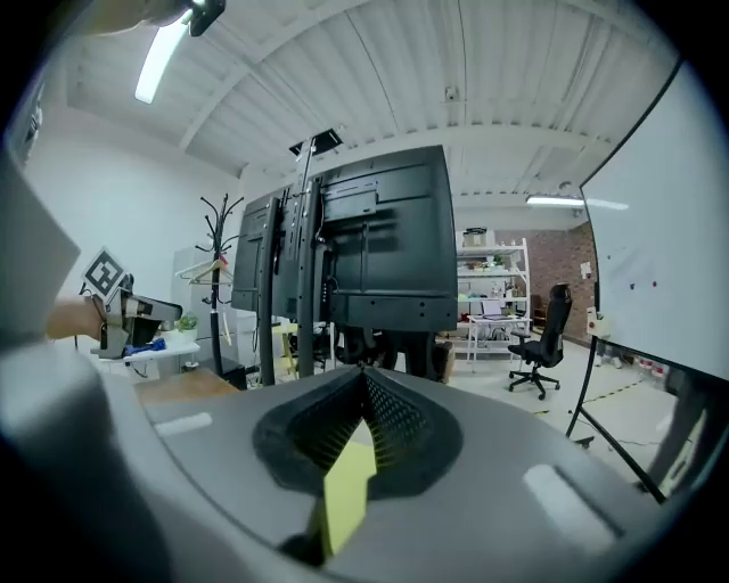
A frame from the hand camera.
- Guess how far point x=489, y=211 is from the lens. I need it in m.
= 2.74
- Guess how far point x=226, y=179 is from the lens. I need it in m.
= 1.71
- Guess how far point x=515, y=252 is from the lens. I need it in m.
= 2.47
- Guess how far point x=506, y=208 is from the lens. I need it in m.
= 2.61
